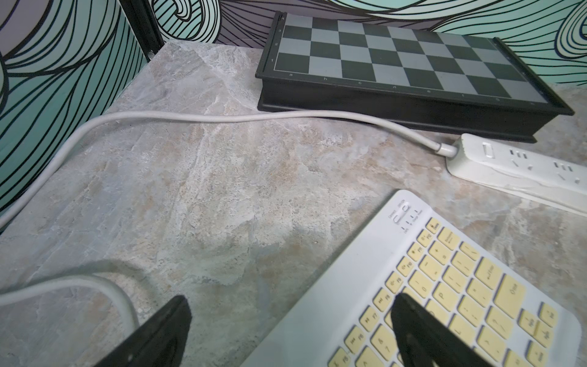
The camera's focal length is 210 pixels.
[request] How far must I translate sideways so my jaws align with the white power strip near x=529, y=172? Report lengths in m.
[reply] I'd say 0.235 metres to the right.
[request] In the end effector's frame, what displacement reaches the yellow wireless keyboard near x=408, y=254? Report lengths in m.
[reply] Shift 0.101 metres to the right, 0.038 metres down and 0.069 metres forward.
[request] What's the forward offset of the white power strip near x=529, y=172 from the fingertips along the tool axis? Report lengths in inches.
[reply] 4.8 inches or so.
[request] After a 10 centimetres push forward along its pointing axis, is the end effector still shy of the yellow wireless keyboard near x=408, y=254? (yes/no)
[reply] No
